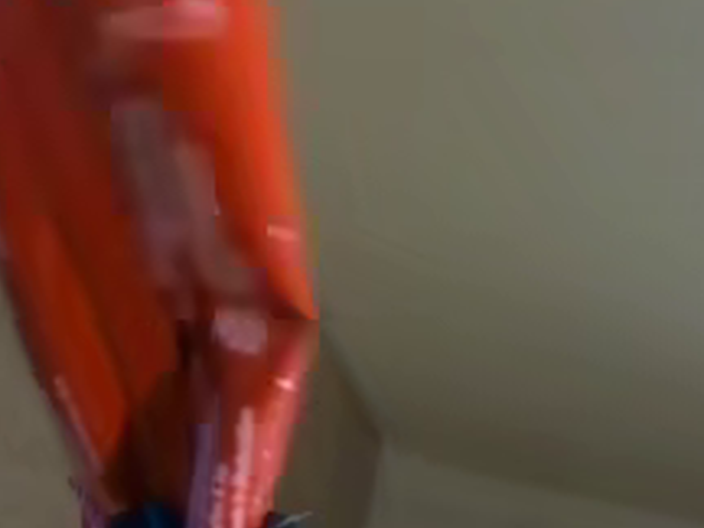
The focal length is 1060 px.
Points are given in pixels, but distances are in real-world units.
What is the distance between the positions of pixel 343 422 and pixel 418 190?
322 millimetres

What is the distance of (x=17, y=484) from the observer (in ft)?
0.95

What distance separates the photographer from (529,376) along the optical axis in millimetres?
585

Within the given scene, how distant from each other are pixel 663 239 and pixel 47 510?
22.7cm

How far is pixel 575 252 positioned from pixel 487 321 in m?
0.11

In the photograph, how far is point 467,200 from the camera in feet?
1.32

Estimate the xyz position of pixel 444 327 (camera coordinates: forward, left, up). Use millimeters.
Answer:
(547, -44, -31)

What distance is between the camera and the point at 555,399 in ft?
2.00

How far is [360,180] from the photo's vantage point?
1.352 ft

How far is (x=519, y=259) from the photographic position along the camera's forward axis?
1.434ft

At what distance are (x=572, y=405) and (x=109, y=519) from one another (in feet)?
1.77

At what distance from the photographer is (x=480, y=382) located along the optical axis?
0.62 metres

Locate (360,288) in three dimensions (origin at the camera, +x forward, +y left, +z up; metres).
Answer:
(0.526, -0.002, -0.011)

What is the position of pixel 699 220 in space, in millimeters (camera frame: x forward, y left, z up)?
(368, -113, 15)

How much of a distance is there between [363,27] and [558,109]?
64 millimetres

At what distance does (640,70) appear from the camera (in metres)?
0.30

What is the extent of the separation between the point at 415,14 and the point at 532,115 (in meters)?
0.06

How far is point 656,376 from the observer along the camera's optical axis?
1.732 feet
